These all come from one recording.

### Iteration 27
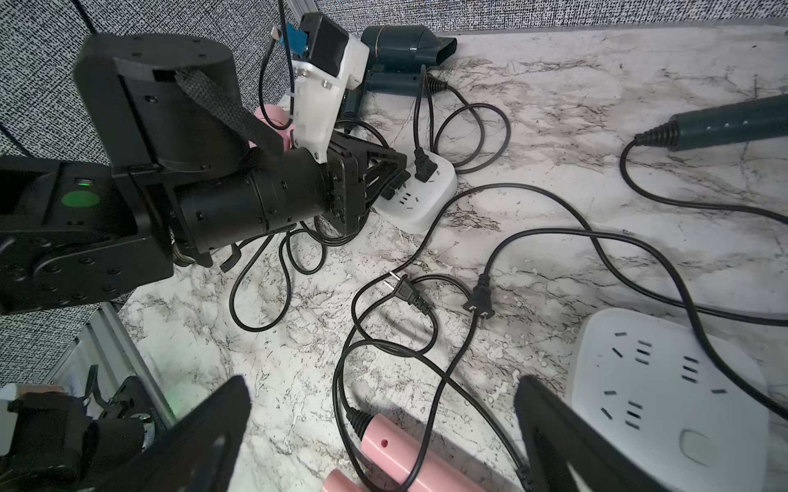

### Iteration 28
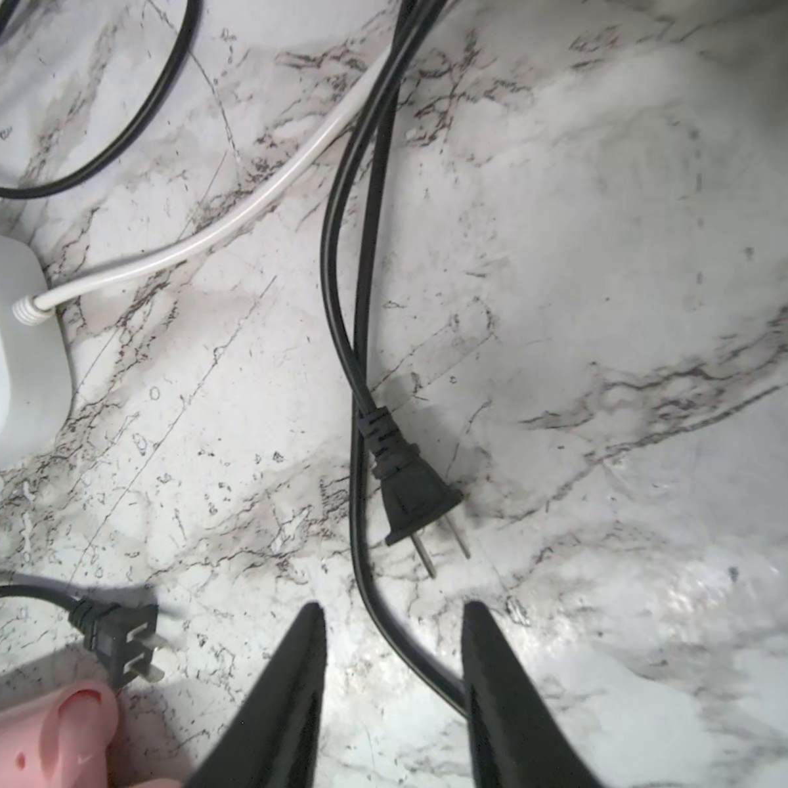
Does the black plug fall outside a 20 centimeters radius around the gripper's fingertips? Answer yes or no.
No.
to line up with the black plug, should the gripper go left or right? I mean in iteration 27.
right
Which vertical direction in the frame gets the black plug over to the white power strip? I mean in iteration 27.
up
